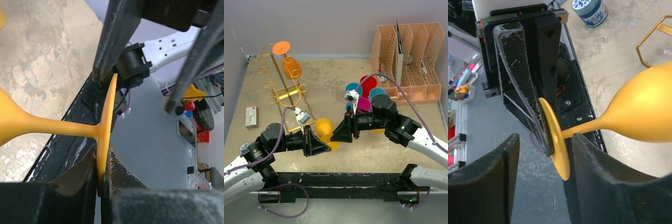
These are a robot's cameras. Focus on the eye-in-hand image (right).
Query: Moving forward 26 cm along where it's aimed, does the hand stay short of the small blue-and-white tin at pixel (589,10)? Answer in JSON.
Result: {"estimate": true}
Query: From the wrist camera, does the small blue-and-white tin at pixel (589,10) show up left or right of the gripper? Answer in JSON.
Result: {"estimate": "right"}
